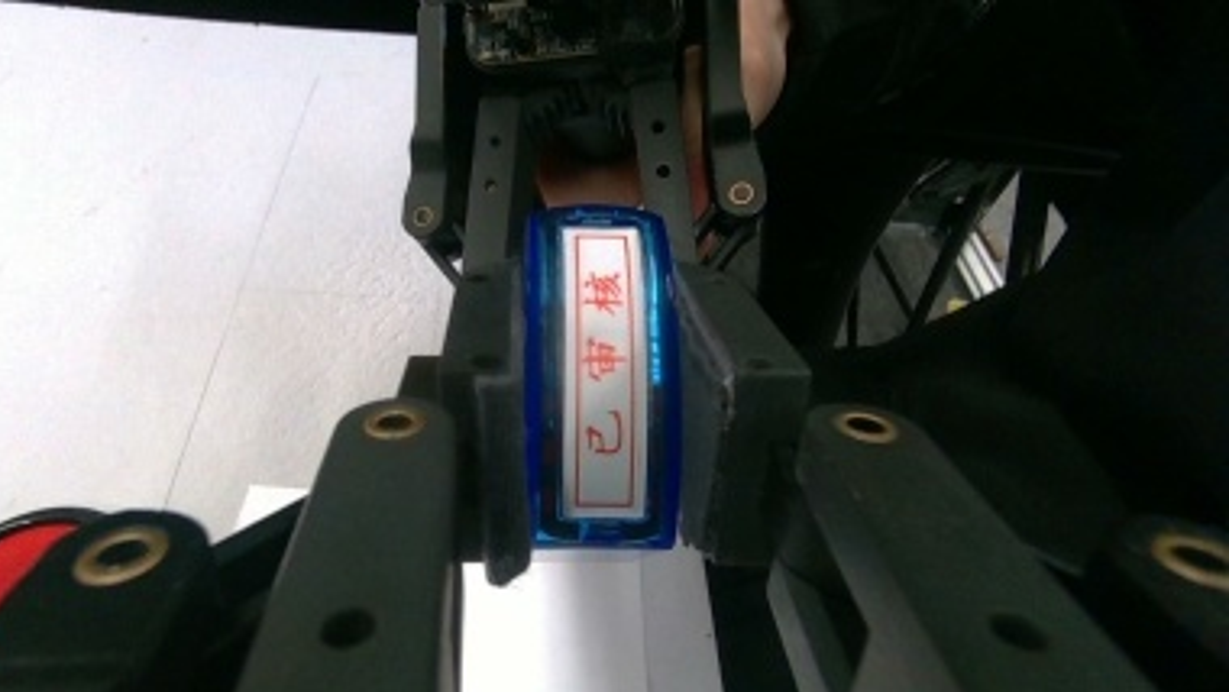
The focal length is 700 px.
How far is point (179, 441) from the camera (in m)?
0.273
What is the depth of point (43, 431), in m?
0.270
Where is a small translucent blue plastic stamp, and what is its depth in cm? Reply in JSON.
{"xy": [603, 363], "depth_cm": 10.3}
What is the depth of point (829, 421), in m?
0.080
